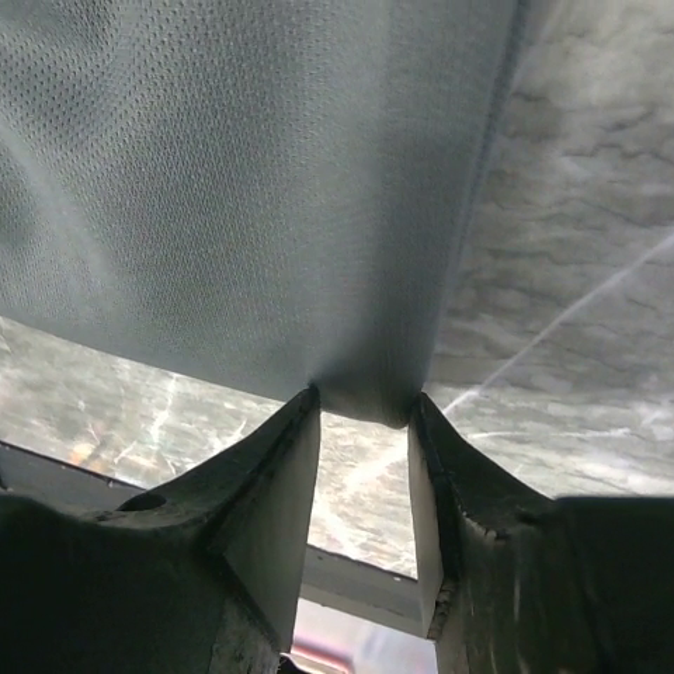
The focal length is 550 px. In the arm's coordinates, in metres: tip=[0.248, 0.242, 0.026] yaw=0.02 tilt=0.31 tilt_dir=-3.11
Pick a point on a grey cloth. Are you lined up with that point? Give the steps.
Grey cloth: at (219, 193)
Spot straight below the gripper: (368, 386)
Offset right in the picture ≈ -0.030 m
Offset up in the picture ≈ 0.060 m
Picture right, in the arm's axes = (cos(yaw), sin(yaw)) = (cos(0.02), sin(0.02)) = (1.000, 0.020)
Picture up, in the arm's axes = (-sin(yaw), cos(yaw)) = (-0.020, 1.000)
Move = offset right * picture right + offset up * picture up = -0.030 * (1.000, 0.020) + 0.060 * (-0.020, 1.000) = (-0.031, 0.059) m
Goal = tip + move = (0.248, 0.242) + (-0.031, 0.059) = (0.217, 0.301) m
Length of the move = sqrt((-0.031)^2 + 0.059^2) = 0.067 m
Lined up (within 0.02 m)? 0.067 >= 0.02, so no
